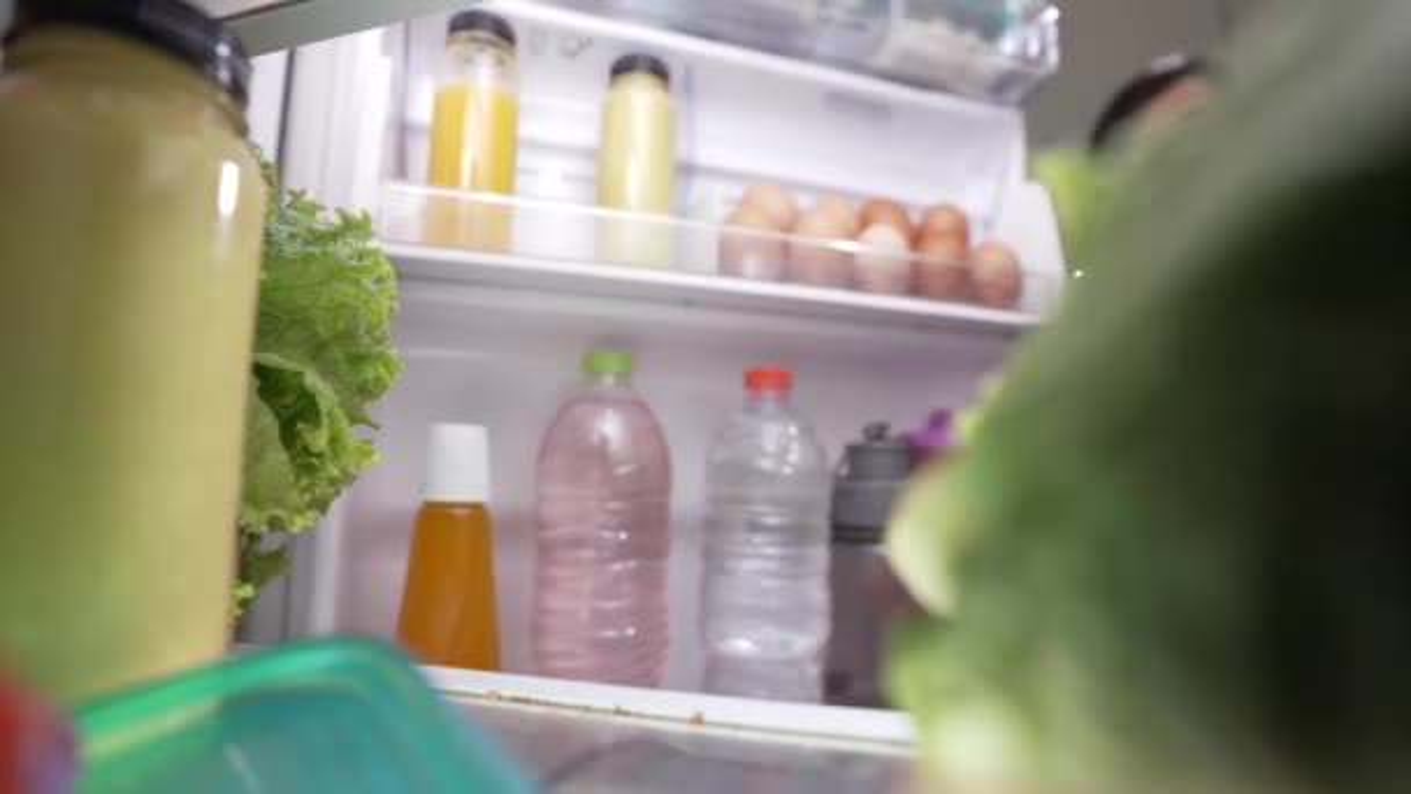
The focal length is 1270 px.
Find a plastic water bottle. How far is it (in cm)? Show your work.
Location: (602, 535)
Edge pixels: (599, 681), (606, 351)
Size in the image = sqrt((606 - 599)^2 + (681 - 351)^2) = 330 px
Real size: about 25.4 cm
Depth = focal length * real size / size in the image = 1270 * 25.4 / 330 = 97.8 cm
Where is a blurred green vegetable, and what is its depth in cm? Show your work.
Location: (312, 370)
Edge pixels: (242, 607), (335, 212)
Size in the image = sqrt((335 - 242)^2 + (607 - 212)^2) = 406 px
Real size: about 17.6 cm
Depth = focal length * real size / size in the image = 1270 * 17.6 / 406 = 55.1 cm
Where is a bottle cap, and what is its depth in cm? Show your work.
Location: (869, 484)
Edge pixels: (848, 542), (887, 426)
Size in the image = sqrt((887 - 848)^2 + (542 - 426)^2) = 122 px
Real size: about 8.9 cm
Depth = focal length * real size / size in the image = 1270 * 8.9 / 122 = 92.6 cm
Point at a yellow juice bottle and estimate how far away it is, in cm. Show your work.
Location: (474, 135)
Edge pixels: (467, 247), (481, 12)
Size in the image = sqrt((481 - 467)^2 + (247 - 12)^2) = 235 px
Real size: about 16.3 cm
Depth = focal length * real size / size in the image = 1270 * 16.3 / 235 = 88.1 cm
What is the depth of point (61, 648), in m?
0.37
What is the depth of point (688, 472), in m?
1.03
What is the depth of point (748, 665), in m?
1.01
